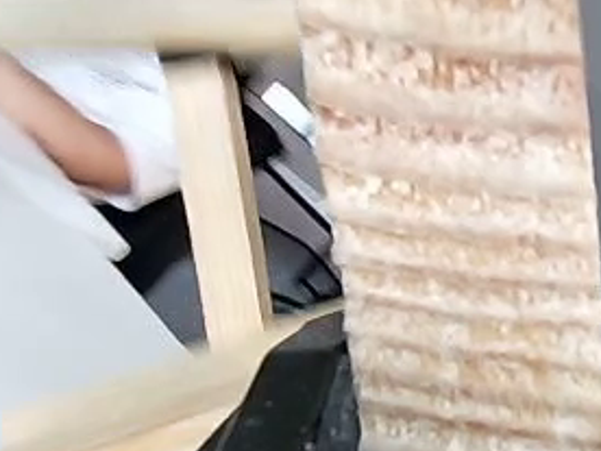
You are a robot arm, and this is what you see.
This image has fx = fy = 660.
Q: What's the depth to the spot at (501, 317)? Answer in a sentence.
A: The spot at (501, 317) has a depth from the camera of 66 mm.
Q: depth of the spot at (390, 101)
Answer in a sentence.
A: The range from the camera to the spot at (390, 101) is 69 mm.
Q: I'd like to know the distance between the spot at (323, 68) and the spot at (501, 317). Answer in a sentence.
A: In the real scene, the spot at (323, 68) and the spot at (501, 317) are separated by 31 mm, point to point.
